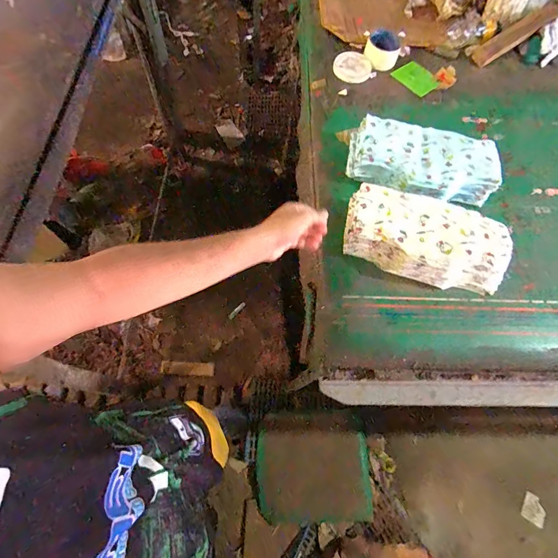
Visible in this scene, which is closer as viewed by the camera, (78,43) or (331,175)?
(331,175)

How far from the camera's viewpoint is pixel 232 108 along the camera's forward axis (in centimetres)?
194.3

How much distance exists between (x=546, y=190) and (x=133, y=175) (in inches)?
66.47

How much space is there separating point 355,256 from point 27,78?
848 mm

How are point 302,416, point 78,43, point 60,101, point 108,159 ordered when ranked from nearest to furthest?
point 60,101, point 78,43, point 302,416, point 108,159

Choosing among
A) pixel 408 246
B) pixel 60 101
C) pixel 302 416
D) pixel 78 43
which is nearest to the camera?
pixel 408 246

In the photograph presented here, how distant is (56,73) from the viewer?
2.601ft

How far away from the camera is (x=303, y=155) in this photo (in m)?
0.812

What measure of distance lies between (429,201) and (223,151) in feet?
4.799

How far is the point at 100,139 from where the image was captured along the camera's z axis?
201.7 centimetres

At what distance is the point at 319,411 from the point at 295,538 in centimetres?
43.6

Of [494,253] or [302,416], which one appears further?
[302,416]

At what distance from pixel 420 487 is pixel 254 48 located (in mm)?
2586

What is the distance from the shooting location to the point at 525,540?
1269mm

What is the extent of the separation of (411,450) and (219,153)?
5.453 ft

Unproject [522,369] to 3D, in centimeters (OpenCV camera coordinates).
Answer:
(43.6, 16.2, 61.6)

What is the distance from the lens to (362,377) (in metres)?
0.590

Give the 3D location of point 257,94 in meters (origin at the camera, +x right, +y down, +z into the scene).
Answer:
(-0.119, -1.029, 1.920)

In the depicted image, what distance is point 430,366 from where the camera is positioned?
602 millimetres

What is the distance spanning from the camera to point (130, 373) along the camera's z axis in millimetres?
1380

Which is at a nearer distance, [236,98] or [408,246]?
[408,246]

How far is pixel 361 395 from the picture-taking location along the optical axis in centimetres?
58.2

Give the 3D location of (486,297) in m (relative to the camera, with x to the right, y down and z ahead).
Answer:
(0.391, 0.035, 0.645)
